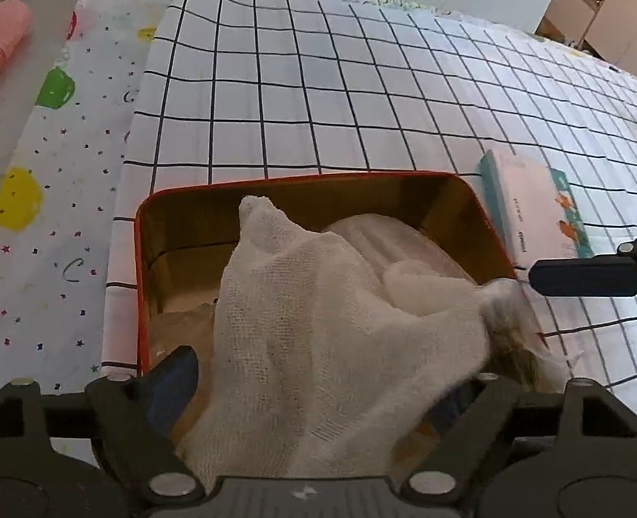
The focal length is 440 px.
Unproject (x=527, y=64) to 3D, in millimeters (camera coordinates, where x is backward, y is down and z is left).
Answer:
(-485, -248, -271)

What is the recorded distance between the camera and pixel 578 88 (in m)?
0.492

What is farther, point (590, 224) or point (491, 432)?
point (590, 224)

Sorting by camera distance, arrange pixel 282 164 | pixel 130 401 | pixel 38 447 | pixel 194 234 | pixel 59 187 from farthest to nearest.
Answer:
pixel 282 164 → pixel 59 187 → pixel 194 234 → pixel 130 401 → pixel 38 447

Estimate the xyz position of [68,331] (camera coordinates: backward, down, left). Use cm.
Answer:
(-21.2, 4.0, 13.6)

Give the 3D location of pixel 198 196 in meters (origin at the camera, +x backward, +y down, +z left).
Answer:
(-0.204, -0.030, 0.057)

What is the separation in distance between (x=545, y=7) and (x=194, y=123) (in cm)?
145.9

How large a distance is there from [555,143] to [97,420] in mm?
459

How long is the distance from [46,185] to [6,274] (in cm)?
7.1

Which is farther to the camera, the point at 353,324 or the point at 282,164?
the point at 282,164

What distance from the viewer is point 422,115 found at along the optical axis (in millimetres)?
369

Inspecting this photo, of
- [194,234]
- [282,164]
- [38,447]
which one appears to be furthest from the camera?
[282,164]

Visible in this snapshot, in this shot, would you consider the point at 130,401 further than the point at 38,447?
Yes

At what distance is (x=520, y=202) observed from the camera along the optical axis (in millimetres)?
304

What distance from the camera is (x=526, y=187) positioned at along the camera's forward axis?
0.315 metres

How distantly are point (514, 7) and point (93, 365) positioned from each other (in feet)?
5.039

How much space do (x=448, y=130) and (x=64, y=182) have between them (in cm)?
30.9

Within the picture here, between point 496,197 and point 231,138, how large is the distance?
201 millimetres

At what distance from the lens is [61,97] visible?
0.979 ft

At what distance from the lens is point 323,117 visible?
1.114 ft

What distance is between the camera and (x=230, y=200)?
0.704 ft

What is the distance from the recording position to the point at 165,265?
232 millimetres

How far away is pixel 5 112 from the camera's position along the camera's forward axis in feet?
0.917
